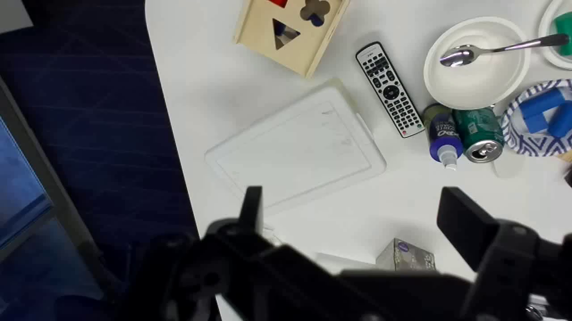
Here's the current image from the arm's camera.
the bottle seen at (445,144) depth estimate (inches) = 20.8
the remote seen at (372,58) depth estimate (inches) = 23.6
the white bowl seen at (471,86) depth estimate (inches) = 23.0
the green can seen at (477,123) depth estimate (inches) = 21.8
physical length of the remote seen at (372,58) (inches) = 7.9
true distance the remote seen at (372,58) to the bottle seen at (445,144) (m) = 0.202
